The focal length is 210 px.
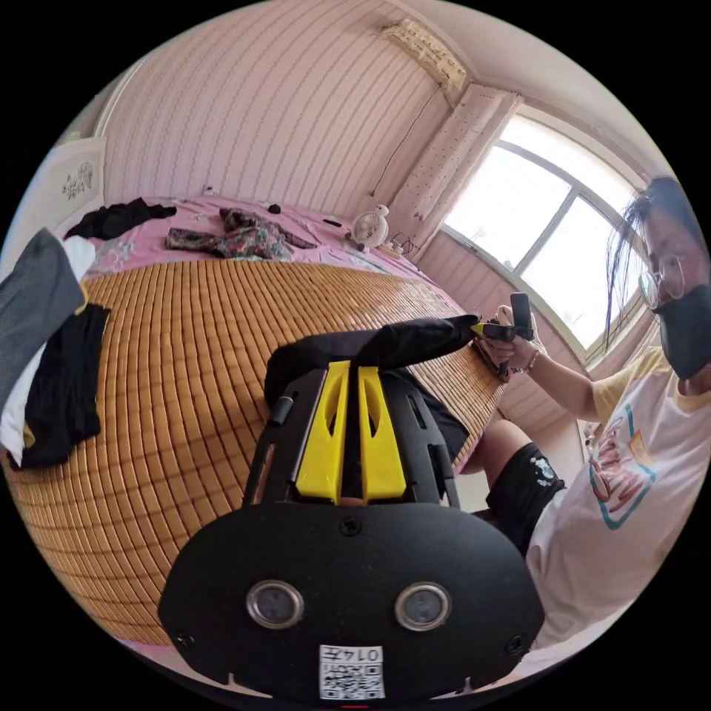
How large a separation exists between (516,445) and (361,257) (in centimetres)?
120.2

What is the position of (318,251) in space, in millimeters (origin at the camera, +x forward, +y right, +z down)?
(949, -202, -554)

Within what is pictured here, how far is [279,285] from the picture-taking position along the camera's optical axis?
61.5 cm

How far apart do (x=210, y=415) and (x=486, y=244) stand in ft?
8.133

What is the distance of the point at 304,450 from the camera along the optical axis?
7.1cm

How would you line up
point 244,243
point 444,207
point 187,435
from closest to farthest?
1. point 187,435
2. point 244,243
3. point 444,207

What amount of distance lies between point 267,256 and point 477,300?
1.861m

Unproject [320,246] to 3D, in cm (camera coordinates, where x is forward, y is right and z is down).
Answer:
(100.0, -20.2, -61.1)

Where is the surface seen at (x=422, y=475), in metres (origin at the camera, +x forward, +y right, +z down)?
(0.064, 0.022, 0.039)

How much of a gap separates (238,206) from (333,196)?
39.61 inches

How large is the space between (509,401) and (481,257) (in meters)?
1.438

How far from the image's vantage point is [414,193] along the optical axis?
1797 millimetres

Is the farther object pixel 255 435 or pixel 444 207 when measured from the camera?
pixel 444 207

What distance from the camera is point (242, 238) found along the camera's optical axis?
603mm

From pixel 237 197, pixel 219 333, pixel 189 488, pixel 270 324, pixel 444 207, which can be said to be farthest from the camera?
pixel 444 207

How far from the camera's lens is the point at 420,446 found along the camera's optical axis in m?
0.074

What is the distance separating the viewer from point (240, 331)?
424 mm

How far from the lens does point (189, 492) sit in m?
0.197

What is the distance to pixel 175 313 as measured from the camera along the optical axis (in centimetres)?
36.2

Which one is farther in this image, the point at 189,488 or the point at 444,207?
the point at 444,207

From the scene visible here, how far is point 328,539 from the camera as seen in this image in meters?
0.042

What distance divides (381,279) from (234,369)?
88.6 centimetres
